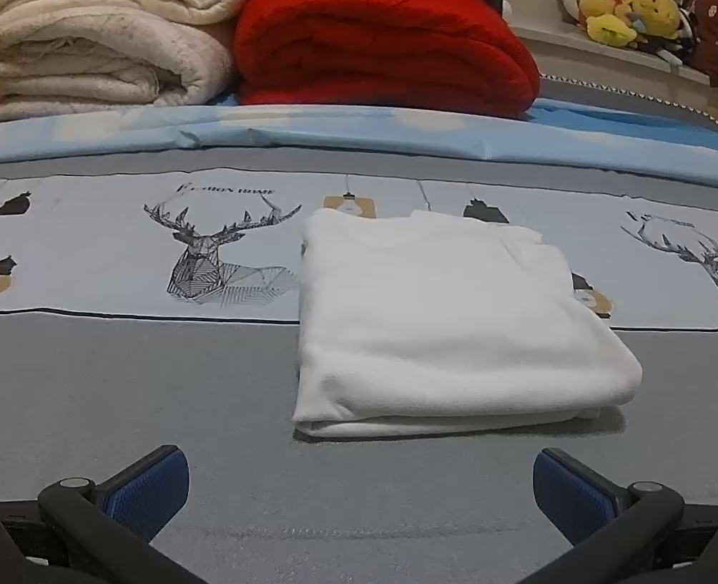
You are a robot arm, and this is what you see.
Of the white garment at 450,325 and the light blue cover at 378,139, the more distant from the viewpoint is the light blue cover.
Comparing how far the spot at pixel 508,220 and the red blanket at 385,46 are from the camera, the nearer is the spot at pixel 508,220.
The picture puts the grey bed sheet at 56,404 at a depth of 13.6 inches.
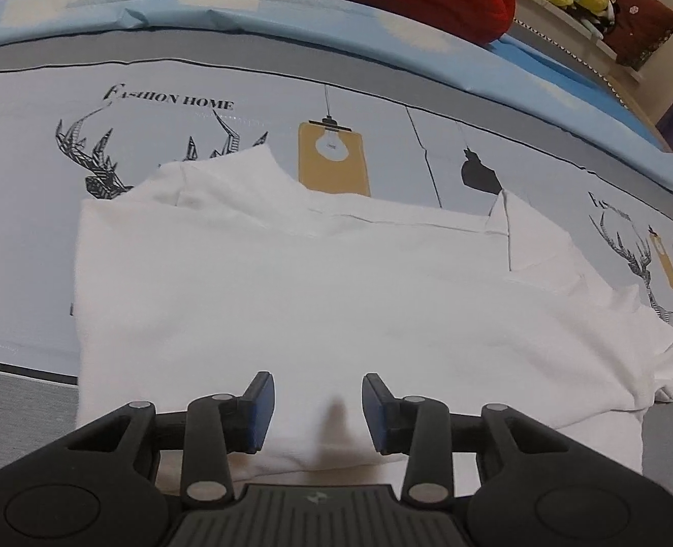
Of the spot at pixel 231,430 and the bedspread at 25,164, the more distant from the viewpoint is the bedspread at 25,164.
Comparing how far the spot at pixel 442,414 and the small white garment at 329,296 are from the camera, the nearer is the spot at pixel 442,414.
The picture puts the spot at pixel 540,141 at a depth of 18.9 inches.
